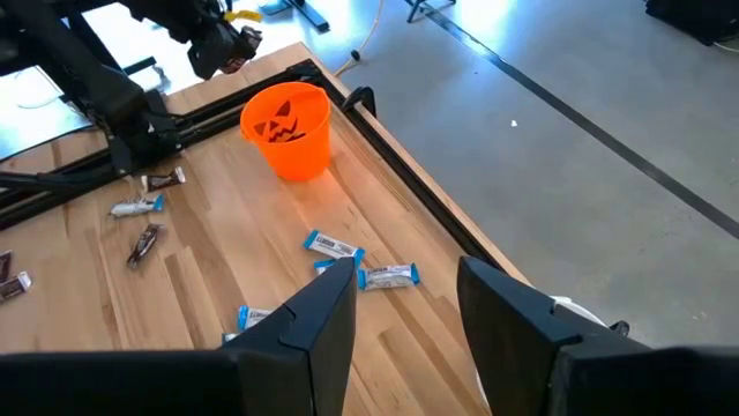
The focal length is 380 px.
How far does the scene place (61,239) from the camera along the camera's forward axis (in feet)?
2.074

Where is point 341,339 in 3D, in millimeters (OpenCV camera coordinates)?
(-8, 28, 81)

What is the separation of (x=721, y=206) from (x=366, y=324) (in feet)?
5.978

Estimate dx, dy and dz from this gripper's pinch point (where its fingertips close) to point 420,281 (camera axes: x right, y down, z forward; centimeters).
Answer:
(5.4, 9.1, 44.8)

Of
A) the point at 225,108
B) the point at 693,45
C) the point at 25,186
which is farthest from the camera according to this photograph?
the point at 693,45

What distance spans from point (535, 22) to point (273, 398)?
2.856 metres

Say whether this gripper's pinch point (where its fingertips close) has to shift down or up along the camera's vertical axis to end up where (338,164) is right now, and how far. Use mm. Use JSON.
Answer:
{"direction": "up", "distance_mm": 98}

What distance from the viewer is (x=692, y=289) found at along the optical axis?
4.557ft

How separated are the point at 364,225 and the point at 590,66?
213.2 cm

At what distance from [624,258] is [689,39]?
65.59 inches

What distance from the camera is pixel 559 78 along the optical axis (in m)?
2.089

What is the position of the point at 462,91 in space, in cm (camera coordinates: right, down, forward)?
(47.3, -64.3, 207.8)

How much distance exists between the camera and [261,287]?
1.860 ft

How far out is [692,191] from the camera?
1627mm

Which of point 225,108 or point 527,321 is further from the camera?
point 225,108

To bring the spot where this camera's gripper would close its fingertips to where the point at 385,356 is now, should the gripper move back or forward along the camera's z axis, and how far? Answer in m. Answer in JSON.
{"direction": "forward", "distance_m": 0.393}

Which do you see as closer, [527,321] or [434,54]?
[527,321]

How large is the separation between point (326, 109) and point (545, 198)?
4.349 ft

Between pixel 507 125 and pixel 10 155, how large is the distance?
1.852 metres

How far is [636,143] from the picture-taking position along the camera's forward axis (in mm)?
1795

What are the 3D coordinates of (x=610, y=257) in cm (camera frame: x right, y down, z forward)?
(92.8, 19.7, 148.2)

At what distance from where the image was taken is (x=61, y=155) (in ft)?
2.425

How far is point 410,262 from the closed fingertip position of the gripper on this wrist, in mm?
472

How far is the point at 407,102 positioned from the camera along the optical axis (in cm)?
205.9

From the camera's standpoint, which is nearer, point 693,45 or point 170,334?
point 170,334

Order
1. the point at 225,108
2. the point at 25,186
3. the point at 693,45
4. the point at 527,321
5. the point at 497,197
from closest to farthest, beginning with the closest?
the point at 527,321 → the point at 25,186 → the point at 225,108 → the point at 497,197 → the point at 693,45

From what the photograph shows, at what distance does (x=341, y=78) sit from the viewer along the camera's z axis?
2.210 meters
